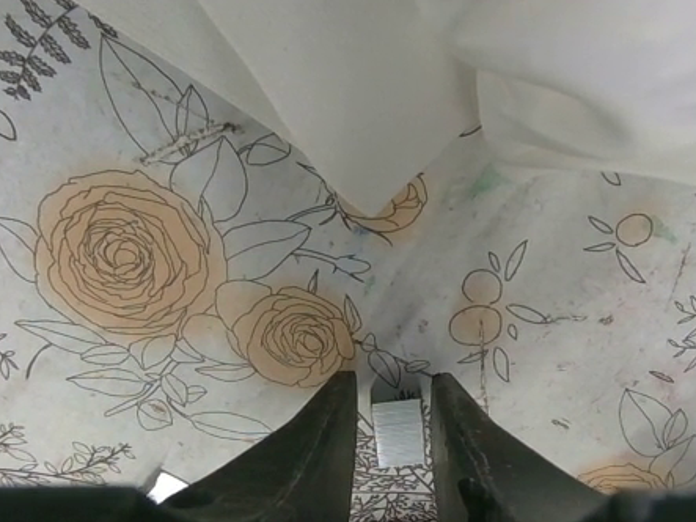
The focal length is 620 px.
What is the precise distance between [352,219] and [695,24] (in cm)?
7.4

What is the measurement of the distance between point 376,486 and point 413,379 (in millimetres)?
35

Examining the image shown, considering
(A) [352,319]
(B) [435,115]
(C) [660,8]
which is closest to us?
(C) [660,8]

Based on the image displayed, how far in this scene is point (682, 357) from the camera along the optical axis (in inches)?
5.81

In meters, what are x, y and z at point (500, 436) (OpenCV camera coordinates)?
(0.025, 0.029, 0.099)

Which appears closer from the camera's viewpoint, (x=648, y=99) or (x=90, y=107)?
(x=648, y=99)

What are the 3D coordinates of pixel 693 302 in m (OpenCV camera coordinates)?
(0.083, 0.010, 0.142)

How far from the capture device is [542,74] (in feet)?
0.26

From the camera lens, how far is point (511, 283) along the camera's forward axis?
140 millimetres

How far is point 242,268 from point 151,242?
0.78 inches

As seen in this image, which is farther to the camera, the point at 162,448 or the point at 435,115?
the point at 162,448

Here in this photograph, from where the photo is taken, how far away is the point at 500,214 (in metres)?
0.13

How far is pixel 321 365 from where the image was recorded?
5.83 inches

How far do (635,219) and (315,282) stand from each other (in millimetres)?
73

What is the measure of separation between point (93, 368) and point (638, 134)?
12.7cm

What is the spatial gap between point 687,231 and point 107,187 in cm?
12.7

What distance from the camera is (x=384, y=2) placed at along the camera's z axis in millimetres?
92

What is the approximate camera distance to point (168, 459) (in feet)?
0.52

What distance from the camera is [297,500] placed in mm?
74

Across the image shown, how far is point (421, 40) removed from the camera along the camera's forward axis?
0.09 metres

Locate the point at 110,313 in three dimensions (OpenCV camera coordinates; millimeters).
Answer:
(-53, 12, 143)

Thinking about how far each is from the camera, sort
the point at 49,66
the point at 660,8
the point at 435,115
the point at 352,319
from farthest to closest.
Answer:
the point at 352,319 → the point at 49,66 → the point at 435,115 → the point at 660,8
